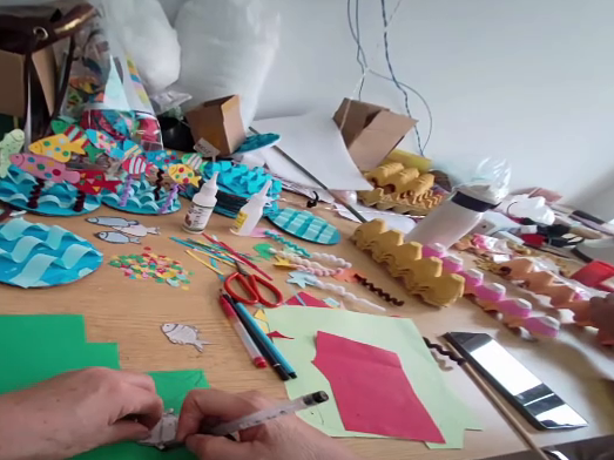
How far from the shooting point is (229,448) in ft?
0.563

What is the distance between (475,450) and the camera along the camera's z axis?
1.135ft

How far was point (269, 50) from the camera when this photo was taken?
1031 millimetres

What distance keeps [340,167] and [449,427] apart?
86.4cm

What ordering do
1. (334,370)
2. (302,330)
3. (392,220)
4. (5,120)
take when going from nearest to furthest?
(334,370)
(302,330)
(5,120)
(392,220)

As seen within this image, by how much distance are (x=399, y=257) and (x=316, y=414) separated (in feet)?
1.373

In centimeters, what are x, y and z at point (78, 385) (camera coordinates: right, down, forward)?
(-12.1, 11.0, 16.0)

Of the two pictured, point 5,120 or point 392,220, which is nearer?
point 5,120

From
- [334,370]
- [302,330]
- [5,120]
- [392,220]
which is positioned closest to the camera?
[334,370]

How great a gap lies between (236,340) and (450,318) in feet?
1.220

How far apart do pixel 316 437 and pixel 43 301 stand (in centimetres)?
27.5

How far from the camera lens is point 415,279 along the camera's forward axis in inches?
25.11

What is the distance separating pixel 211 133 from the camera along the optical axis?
888mm

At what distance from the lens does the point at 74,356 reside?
0.799 ft

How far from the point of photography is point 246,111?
41.63 inches

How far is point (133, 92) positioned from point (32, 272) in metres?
0.477

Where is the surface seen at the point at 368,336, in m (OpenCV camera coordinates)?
(0.073, 0.164, 0.445)

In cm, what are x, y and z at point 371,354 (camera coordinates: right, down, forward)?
(7.3, 18.3, 41.6)

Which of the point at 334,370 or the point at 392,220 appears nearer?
the point at 334,370

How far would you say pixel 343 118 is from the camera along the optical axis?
1.216m

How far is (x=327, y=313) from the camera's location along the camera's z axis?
1.501 feet

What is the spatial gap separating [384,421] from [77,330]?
301mm

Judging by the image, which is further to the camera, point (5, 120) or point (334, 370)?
point (5, 120)
